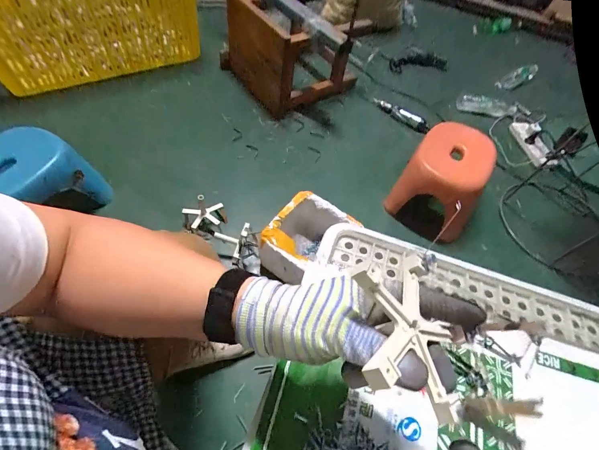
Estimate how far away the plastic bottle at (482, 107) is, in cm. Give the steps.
Opposite edges: (456, 100), (516, 111)
Physical size ≈ 24.2 cm
Apparent size = √((516 − 456)² + (111 − 100)²) = 61 px
Focal length ≈ 320 px
Distance = focal length × physical size ÷ apparent size = 320 × 24.2 ÷ 61 = 127.0 cm
